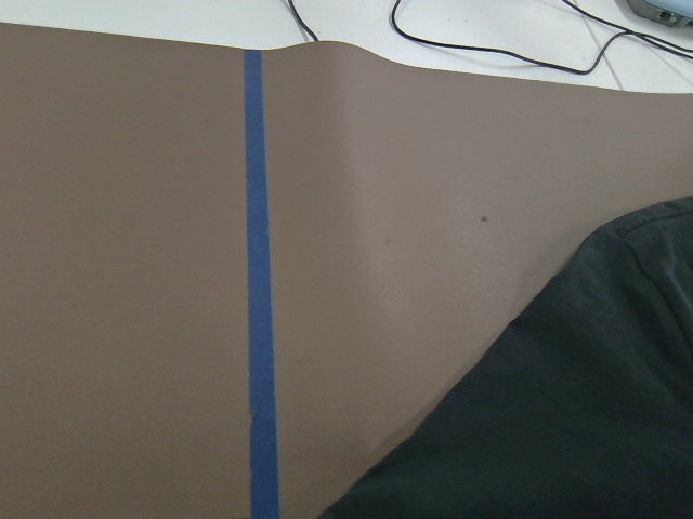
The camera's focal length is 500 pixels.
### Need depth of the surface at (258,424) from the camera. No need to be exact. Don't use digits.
Eight inches

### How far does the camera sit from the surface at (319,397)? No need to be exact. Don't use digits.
Eight inches

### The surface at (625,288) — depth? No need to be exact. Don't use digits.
Ten inches

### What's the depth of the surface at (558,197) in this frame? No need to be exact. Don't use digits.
Twelve inches

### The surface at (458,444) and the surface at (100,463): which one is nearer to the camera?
The surface at (100,463)

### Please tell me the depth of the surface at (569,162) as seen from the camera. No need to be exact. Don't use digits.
Twelve inches

